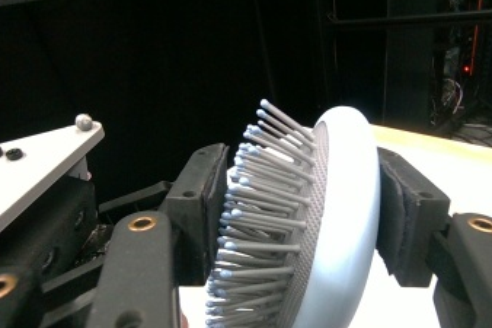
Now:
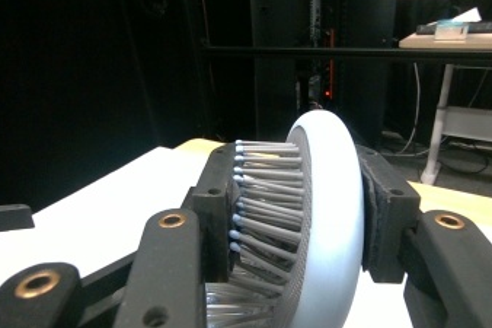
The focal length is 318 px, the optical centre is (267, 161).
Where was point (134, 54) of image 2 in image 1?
[261, 34]
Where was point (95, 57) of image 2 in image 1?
[227, 38]
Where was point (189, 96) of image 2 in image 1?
[311, 76]
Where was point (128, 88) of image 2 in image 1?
[254, 68]
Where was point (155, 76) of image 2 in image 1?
[279, 55]
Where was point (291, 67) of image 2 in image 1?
[428, 39]
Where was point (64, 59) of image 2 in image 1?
[202, 41]
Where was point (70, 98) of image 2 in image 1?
[205, 79]
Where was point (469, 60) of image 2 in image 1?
out of view
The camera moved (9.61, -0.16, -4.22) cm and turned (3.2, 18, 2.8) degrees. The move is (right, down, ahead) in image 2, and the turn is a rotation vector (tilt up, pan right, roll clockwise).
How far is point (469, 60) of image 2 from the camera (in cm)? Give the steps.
Same point in image 1: out of view, so can't triangulate
Estimated depth ≈ 90.7 cm
